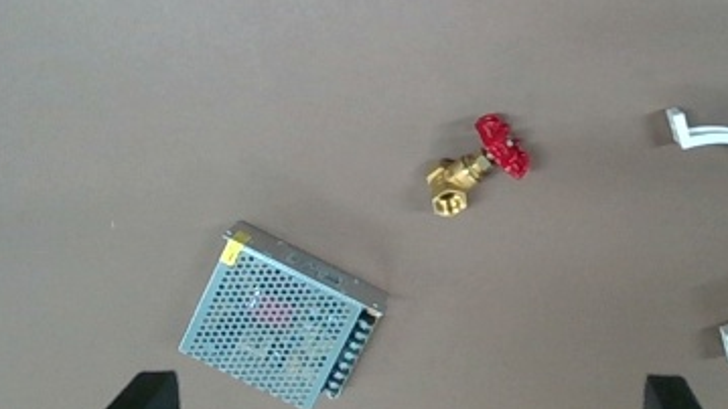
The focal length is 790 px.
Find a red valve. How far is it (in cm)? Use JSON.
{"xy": [501, 144], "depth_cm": 54.5}
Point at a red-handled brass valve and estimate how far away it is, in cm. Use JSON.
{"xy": [451, 179], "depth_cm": 56.6}
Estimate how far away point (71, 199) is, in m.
0.61
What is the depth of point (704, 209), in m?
0.59
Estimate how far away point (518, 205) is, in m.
0.59
